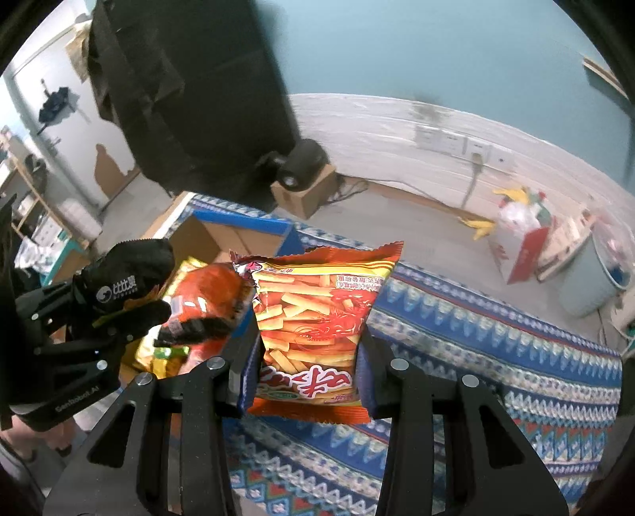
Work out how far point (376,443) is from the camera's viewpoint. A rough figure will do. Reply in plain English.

The depth is 227 millimeters.

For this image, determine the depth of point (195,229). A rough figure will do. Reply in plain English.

Its depth is about 418 millimeters.

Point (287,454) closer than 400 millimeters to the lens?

yes

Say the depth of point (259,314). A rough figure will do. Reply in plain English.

Approximately 94 millimeters.

